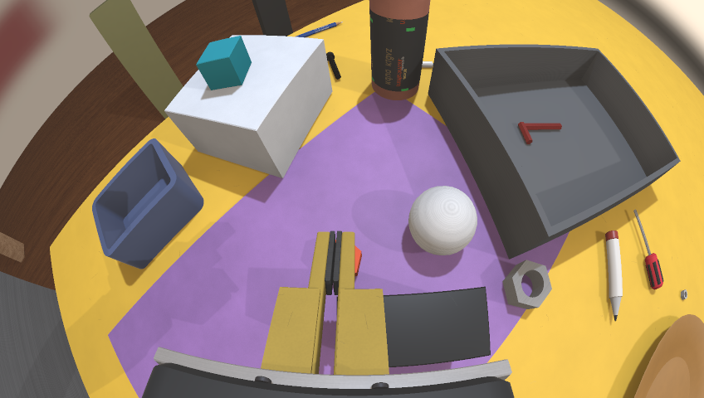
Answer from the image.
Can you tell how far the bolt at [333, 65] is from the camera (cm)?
34.3 cm
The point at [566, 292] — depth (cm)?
20.9 cm
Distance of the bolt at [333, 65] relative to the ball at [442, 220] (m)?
0.263 m
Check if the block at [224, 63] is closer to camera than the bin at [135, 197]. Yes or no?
yes
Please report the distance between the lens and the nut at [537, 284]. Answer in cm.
20.6 cm
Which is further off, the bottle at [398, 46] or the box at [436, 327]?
the bottle
